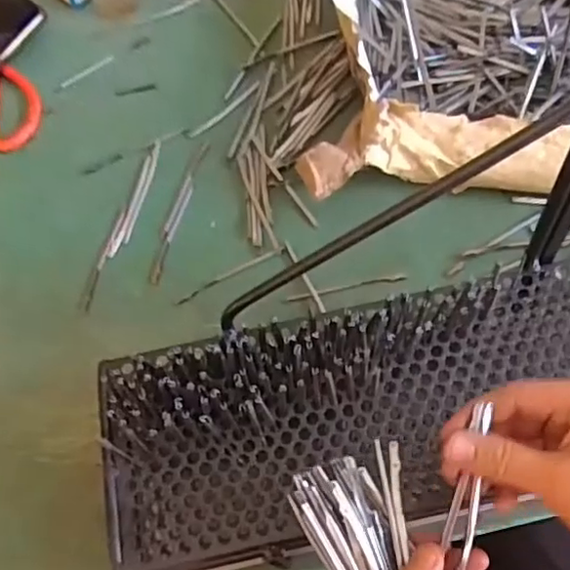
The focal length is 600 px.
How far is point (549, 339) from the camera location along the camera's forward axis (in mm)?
372

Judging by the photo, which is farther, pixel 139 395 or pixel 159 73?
pixel 159 73

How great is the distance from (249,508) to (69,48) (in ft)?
1.658

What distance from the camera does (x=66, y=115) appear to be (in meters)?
0.642

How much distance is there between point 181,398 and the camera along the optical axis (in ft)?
1.180

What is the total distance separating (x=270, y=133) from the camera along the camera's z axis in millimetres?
594

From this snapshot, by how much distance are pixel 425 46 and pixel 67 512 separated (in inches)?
19.25

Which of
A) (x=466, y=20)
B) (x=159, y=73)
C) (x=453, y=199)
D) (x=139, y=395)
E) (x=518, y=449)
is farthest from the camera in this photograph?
(x=159, y=73)

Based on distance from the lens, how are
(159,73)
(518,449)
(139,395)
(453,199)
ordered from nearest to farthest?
(518,449) < (139,395) < (453,199) < (159,73)

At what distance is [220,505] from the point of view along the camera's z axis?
354 millimetres

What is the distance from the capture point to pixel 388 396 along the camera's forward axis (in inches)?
14.60

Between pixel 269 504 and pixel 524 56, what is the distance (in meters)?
0.434

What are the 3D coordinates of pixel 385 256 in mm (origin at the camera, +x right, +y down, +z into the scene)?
(86, -21, 517)

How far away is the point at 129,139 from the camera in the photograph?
62.0 centimetres

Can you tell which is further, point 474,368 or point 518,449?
point 474,368

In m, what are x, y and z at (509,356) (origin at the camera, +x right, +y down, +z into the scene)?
(0.145, 0.046, 0.372)

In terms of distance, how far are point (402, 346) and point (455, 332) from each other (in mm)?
36

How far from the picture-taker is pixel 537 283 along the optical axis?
0.392 m

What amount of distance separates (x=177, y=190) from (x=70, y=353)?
171mm

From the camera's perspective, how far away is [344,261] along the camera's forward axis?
20.16 inches

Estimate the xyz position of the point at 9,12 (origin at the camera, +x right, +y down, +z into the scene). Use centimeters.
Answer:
(-24.9, -24.1, 66.9)

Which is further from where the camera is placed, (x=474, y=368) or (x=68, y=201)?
(x=68, y=201)

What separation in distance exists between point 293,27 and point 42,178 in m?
0.275
